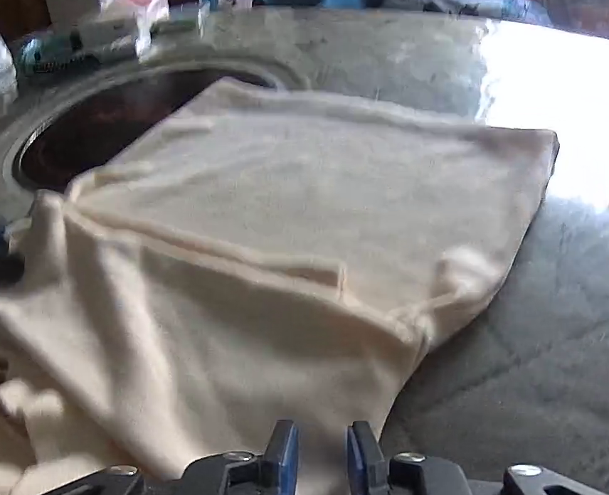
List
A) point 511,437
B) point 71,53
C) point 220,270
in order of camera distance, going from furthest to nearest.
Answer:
point 71,53 > point 220,270 > point 511,437

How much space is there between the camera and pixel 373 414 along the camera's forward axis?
182 millimetres

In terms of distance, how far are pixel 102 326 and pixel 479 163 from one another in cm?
23.8

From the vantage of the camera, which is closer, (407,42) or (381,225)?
(381,225)

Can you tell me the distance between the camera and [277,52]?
0.540 meters

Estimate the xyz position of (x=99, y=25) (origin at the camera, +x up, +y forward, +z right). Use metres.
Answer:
(0.296, 0.614, -0.266)

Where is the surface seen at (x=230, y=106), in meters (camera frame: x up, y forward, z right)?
(0.119, 0.430, -0.062)

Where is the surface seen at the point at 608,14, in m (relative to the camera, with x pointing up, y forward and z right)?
(0.880, 1.560, 1.082)

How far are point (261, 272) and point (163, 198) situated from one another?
0.368 feet

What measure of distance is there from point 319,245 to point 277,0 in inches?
55.45

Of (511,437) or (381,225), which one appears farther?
(381,225)

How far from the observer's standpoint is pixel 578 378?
7.81 inches

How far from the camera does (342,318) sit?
20.6cm

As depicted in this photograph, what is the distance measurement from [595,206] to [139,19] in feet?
1.887

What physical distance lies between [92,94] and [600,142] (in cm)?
48.5

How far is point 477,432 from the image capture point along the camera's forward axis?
187mm

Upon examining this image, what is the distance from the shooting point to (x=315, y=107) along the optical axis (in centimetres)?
40.4

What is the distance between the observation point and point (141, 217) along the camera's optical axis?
30.8 cm

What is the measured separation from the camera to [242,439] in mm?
177

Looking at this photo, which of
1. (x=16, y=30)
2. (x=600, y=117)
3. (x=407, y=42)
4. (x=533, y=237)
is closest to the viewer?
(x=533, y=237)

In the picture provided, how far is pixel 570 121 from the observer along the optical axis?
37.5cm

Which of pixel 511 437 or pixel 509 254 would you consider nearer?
pixel 511 437

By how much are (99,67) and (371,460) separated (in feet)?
2.034
